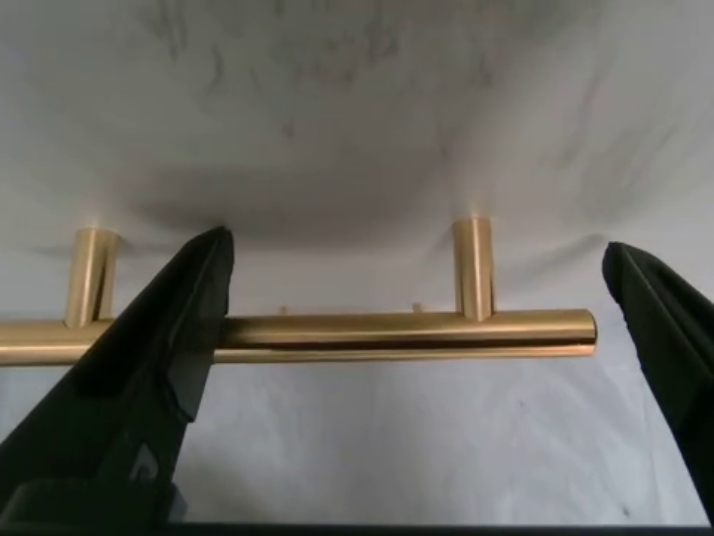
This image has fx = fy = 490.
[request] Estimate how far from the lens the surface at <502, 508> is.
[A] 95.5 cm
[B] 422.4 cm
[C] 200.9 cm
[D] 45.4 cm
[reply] [D]
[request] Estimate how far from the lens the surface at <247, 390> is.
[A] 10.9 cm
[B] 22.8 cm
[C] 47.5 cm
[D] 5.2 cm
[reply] [C]
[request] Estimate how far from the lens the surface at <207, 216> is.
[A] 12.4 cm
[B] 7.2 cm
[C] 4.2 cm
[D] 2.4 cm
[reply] [A]
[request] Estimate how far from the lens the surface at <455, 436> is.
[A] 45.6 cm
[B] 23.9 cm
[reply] [A]
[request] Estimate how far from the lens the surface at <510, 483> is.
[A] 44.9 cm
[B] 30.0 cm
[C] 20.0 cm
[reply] [A]
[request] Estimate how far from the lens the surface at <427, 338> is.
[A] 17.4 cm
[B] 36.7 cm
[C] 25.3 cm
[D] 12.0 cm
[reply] [D]
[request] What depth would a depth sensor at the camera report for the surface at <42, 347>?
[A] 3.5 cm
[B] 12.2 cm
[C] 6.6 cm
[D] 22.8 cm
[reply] [B]
